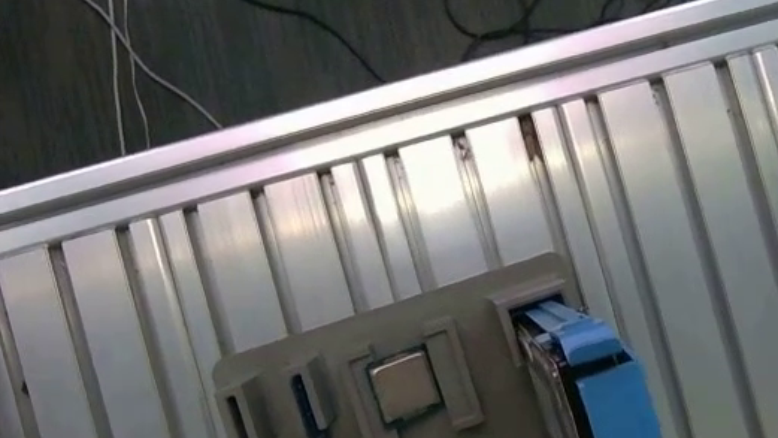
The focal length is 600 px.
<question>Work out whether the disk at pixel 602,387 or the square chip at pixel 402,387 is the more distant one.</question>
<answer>square chip</answer>
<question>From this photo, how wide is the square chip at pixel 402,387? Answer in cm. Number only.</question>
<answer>3.2</answer>
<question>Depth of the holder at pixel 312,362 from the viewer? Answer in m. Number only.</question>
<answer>0.318</answer>
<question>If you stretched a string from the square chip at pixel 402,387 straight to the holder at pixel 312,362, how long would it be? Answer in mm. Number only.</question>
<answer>50</answer>
